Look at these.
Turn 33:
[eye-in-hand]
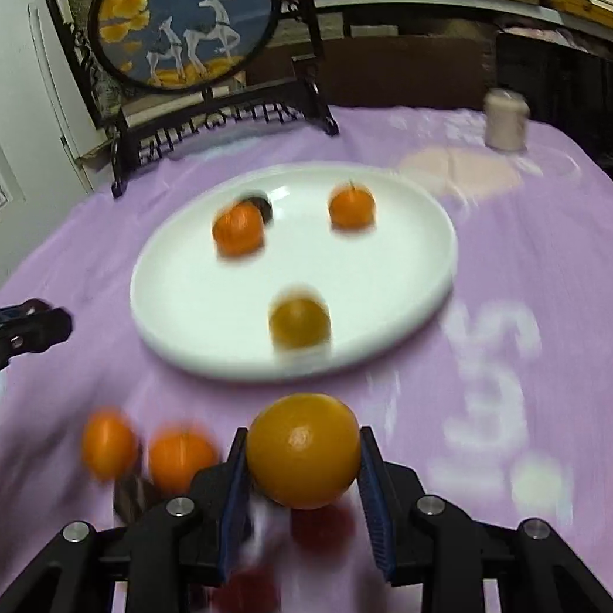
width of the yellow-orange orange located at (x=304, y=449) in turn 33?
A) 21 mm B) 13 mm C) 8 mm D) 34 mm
D
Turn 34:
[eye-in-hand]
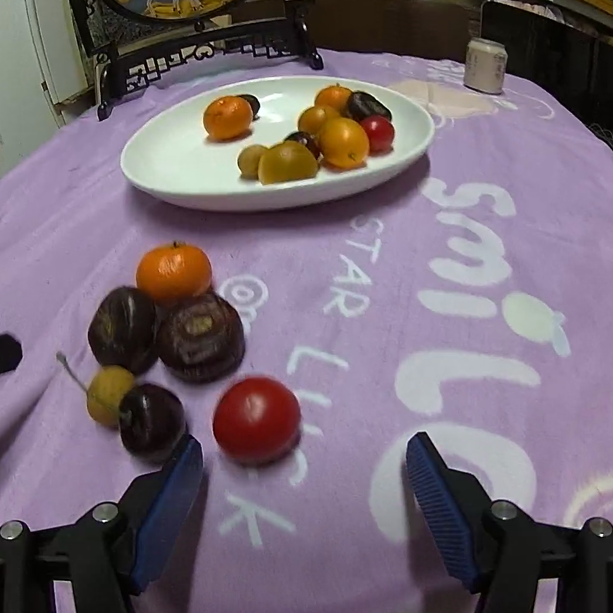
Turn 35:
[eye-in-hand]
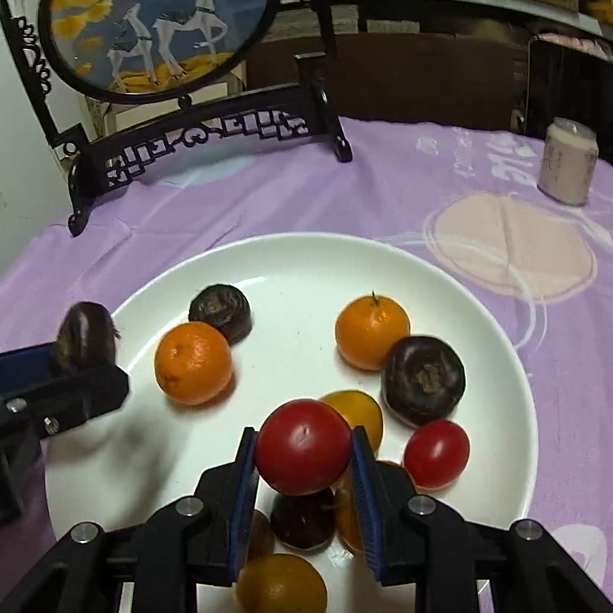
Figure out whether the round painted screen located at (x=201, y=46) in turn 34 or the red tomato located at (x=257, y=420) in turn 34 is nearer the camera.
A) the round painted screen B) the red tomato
B
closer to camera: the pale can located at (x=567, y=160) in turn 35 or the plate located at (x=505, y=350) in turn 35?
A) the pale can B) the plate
B
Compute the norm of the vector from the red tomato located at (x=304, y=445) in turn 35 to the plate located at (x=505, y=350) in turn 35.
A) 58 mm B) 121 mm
B
